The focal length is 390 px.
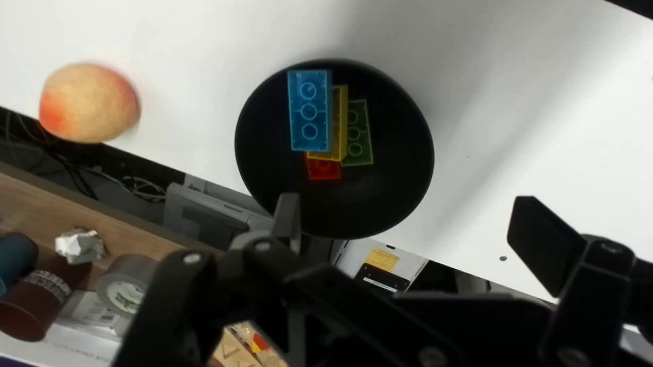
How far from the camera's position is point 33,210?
2.130ft

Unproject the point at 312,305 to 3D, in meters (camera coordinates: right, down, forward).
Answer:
(-0.003, 0.027, 0.087)

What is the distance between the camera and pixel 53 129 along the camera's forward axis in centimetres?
35.0

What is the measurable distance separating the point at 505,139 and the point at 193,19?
0.305 metres

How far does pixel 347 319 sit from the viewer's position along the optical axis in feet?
0.259

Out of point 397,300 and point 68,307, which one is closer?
point 397,300

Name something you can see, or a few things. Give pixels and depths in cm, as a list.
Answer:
- green block (357, 135): 36.5 cm
- blue block (310, 118): 28.6 cm
- red-orange block (324, 170): 37.8 cm
- bowl (388, 191): 38.7 cm
- yellow block (339, 121): 32.5 cm

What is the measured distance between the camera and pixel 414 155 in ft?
1.125

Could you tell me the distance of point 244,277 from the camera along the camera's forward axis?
0.111m

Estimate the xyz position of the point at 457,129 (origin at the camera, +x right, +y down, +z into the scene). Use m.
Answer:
(0.123, -0.051, 0.363)

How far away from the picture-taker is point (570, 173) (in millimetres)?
367

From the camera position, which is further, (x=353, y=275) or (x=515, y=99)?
(x=353, y=275)

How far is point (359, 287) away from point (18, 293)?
2.257 ft

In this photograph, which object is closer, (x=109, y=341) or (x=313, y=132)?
(x=313, y=132)

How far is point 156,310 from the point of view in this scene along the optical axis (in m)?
0.087

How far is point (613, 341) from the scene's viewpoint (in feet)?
0.229

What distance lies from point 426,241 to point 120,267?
50.1cm

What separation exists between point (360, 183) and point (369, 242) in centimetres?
66.9
